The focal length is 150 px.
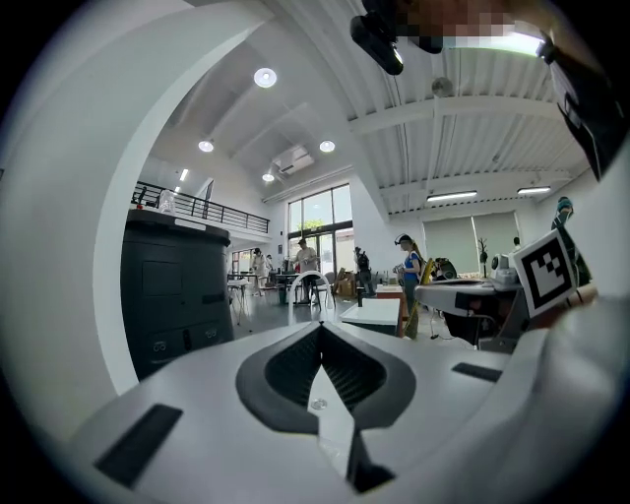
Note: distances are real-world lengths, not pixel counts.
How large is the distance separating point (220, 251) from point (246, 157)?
18.735ft

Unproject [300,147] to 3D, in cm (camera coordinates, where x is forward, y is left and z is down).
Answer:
(430.1, 57.5, -342.6)

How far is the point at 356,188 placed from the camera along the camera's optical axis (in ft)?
16.19

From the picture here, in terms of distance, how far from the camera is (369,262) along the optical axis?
454.8 centimetres

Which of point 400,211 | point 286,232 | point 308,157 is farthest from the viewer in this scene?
point 286,232

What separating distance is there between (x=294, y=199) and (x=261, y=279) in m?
4.02

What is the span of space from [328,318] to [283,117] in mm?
5150

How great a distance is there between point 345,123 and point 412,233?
12.616 feet

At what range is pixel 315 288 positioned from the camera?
122.44 inches

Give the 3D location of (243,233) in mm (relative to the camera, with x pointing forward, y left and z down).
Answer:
(5567, 2986, -685)

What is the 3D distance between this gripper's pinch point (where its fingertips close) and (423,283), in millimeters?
158

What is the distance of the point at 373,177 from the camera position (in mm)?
2409

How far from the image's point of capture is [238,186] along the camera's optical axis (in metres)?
5.25

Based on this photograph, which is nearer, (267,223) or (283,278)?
(283,278)

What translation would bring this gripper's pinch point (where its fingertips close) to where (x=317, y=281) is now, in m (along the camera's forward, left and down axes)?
(2.917, 0.023, 0.573)

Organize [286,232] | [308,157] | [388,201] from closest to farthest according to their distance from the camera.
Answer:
[388,201]
[308,157]
[286,232]

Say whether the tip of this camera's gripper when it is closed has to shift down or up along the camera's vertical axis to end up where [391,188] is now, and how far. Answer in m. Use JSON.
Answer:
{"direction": "up", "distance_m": 1.434}

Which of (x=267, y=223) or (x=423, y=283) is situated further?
(x=267, y=223)

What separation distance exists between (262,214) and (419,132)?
6325mm

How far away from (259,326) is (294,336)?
2.47 meters

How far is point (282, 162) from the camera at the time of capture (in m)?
4.81

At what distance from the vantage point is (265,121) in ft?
11.02

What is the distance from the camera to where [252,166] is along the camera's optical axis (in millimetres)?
5200

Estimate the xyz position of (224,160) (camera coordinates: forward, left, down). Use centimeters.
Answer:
(448.6, 345.9, -334.5)

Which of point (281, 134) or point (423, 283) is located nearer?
point (423, 283)

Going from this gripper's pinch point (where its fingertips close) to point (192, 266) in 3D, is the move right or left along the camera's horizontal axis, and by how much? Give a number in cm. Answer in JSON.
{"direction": "left", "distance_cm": 52.5}

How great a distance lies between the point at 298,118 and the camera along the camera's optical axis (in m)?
3.37
